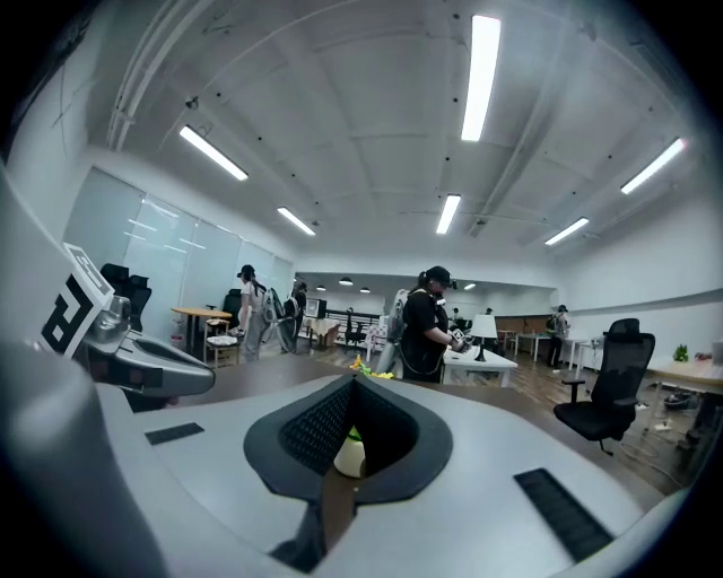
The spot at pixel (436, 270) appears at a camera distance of 1.25 m.
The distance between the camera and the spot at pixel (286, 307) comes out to 3.06 m.
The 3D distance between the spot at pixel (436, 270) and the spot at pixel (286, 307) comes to 2.74 m.
